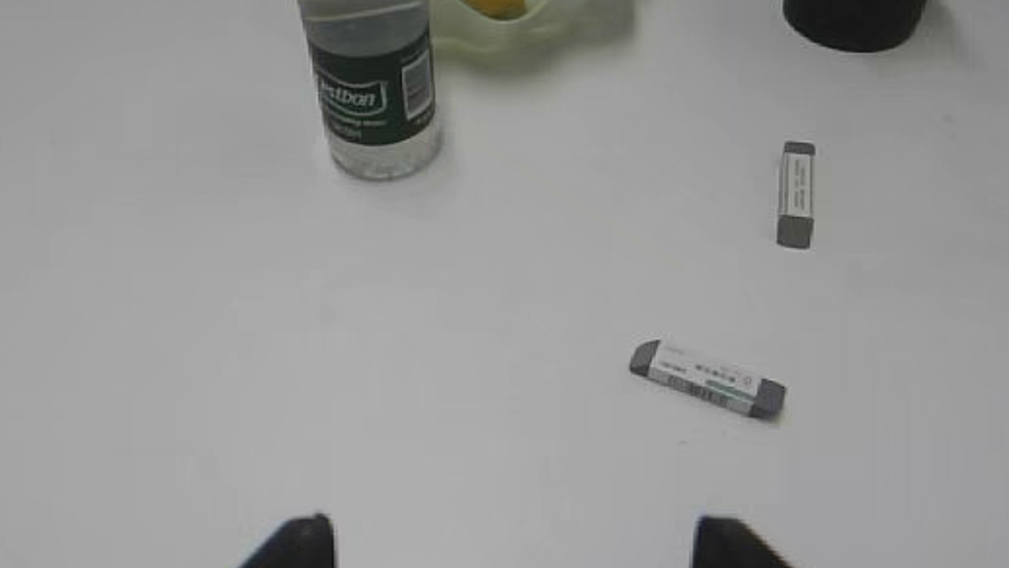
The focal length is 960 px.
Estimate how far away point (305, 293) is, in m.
0.446
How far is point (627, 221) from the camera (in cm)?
47.2
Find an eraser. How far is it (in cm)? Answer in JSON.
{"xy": [658, 362], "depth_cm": 40.9}
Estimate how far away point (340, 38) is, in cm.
42.8
